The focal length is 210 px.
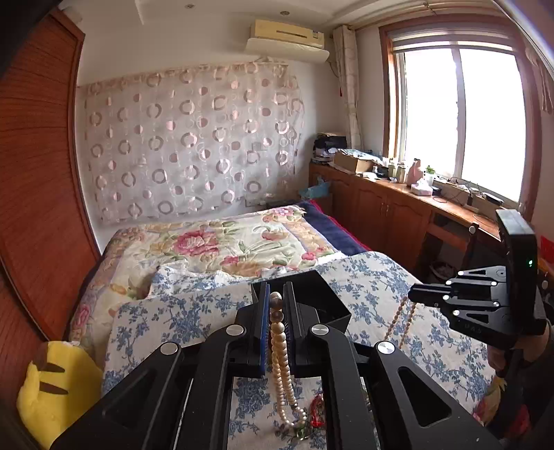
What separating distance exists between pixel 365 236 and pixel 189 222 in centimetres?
142.1

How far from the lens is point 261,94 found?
178.2 centimetres

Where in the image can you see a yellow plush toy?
[52, 384]

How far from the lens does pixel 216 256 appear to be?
105.2 centimetres

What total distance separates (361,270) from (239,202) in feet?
6.18

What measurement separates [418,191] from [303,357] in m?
1.56

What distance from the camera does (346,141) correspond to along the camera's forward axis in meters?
2.07

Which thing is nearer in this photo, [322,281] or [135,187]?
[322,281]

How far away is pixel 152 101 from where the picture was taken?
1423 millimetres

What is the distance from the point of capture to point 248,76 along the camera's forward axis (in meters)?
1.65

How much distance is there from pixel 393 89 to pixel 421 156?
0.72m

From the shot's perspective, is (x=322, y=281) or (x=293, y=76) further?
(x=293, y=76)

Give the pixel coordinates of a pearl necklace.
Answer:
(281, 350)

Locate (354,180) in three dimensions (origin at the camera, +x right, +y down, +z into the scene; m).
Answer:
(0.682, -0.488, 1.746)

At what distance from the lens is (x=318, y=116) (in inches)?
83.02

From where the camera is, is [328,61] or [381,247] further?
[328,61]

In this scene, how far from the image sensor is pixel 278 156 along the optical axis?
2.13m

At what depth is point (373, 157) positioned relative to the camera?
5.664 ft

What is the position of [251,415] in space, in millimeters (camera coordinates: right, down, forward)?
(-33, 235, 203)
